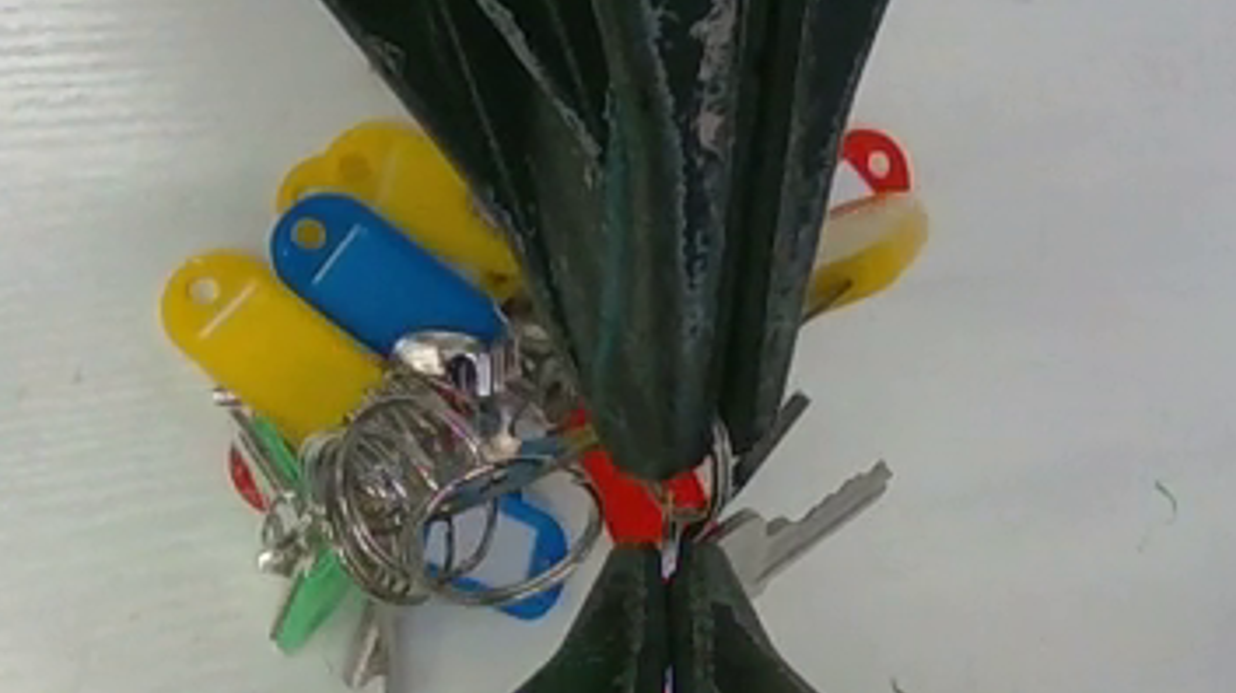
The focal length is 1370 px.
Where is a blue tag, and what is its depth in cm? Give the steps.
Location: (383, 288)
Edge pixels: (346, 333), (416, 241)
Span in pixels = sqrt((416 - 346)^2 + (333 - 241)^2) = 116 px
Actual span: about 2.1 cm
Depth = focal length * actual span / span in pixels = 1370 * 2.1 / 116 = 24.8 cm
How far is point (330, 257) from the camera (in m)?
0.253
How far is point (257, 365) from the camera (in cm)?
25.1
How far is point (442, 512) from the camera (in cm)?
25.0
